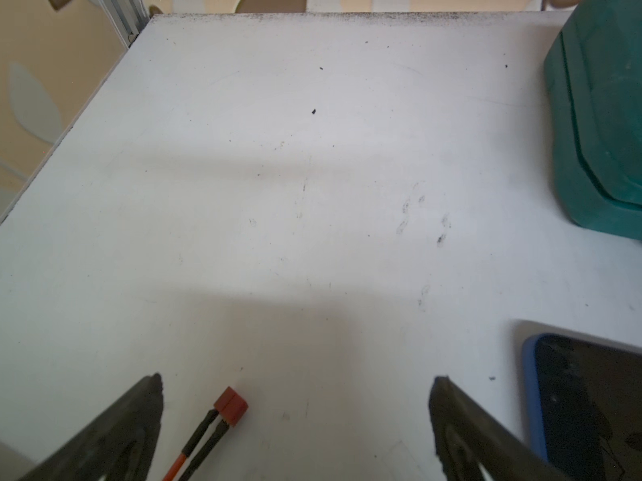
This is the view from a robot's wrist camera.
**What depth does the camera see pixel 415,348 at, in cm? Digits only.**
14.8

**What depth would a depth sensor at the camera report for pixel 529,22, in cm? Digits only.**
30.2

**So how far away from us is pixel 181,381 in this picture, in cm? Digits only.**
13.7

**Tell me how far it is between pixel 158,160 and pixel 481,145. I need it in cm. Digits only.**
26.0

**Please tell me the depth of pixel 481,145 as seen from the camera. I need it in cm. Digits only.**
21.8

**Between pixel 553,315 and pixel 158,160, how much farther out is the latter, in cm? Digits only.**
6.0

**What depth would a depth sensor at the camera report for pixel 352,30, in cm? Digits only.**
30.6

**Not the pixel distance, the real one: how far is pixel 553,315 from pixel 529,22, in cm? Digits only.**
30.4

